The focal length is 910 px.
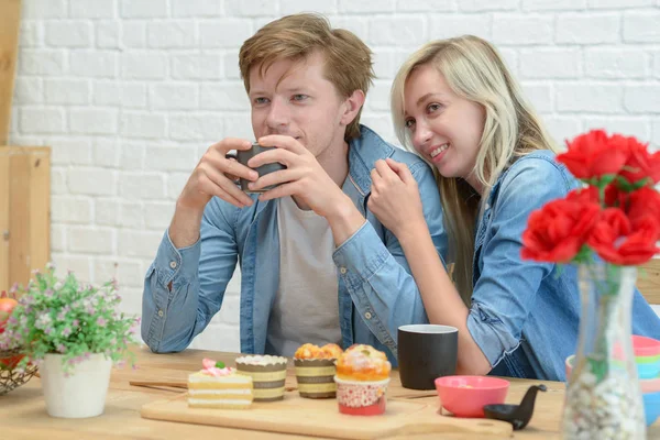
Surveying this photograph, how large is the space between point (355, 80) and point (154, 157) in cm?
116

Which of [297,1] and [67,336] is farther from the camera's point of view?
[297,1]

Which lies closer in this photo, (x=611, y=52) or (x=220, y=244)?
(x=220, y=244)

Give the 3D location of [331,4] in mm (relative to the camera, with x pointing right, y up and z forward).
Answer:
(5, 612, 2578)

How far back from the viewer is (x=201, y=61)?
8.97ft

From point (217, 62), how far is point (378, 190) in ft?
4.29

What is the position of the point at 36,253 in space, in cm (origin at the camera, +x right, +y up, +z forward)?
(-93, -11, 289)

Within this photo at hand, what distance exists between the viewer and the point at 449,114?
5.39 feet

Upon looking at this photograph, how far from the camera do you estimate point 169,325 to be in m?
1.61

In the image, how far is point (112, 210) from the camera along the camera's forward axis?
113 inches

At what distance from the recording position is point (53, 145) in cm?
295

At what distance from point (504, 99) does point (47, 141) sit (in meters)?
1.80

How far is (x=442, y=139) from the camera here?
1.66 m

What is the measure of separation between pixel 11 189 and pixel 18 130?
252mm

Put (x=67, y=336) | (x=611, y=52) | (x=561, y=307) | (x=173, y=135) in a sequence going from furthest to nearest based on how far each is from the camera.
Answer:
(x=173, y=135) → (x=611, y=52) → (x=561, y=307) → (x=67, y=336)

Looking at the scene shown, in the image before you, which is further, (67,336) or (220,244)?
(220,244)

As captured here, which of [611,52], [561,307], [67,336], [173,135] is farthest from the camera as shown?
[173,135]

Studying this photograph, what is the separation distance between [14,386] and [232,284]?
4.83ft

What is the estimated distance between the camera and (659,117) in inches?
90.3

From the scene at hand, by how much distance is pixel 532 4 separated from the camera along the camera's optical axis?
2.38 meters

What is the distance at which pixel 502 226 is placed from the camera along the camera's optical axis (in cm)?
145

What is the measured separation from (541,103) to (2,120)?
169 centimetres

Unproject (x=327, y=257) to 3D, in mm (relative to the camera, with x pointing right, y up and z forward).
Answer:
(-5, -73, 1755)
